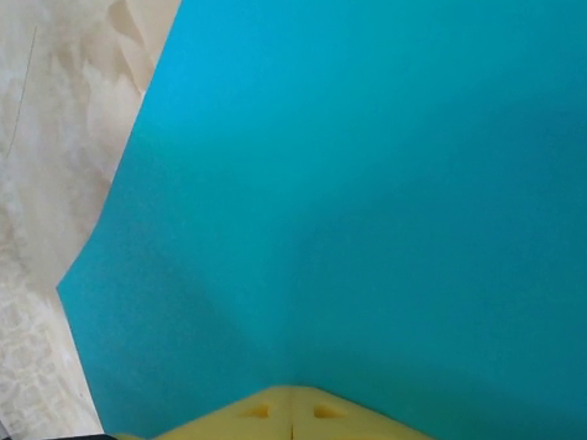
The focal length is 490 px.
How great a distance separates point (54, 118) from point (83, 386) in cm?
11.2

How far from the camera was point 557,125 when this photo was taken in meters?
0.048

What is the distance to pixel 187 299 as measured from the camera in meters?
0.110

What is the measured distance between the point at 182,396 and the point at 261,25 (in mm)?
92

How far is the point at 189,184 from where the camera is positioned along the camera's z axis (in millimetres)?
99

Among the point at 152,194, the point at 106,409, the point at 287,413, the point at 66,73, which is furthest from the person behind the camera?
the point at 106,409

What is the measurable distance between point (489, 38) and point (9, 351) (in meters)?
0.334

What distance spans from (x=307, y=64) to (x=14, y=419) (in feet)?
1.257

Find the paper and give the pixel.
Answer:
(417, 160)

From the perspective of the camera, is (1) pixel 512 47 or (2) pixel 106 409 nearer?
(1) pixel 512 47

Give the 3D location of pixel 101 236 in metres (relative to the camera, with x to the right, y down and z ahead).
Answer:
(-0.055, 0.005, 0.139)

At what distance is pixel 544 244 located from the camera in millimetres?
52

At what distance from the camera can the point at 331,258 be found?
0.248 feet

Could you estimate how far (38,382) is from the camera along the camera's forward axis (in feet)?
0.853

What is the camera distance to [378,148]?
0.213ft

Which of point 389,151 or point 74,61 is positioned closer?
point 389,151

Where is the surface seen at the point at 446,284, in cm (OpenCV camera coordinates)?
(2.0, 0.8, 6.2)

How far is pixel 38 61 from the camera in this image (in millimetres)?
148
